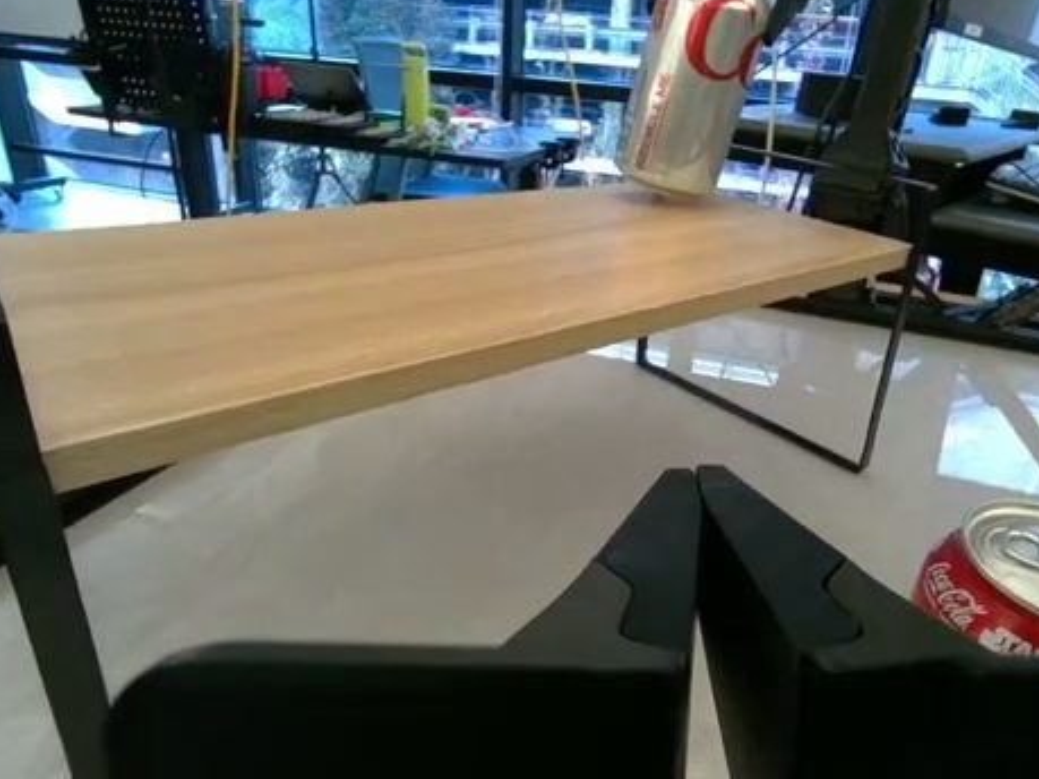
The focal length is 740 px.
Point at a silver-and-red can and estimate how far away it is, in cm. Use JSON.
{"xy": [711, 10], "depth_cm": 39.2}
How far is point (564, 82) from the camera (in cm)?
350.1
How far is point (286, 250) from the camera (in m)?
0.303
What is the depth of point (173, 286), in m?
0.255
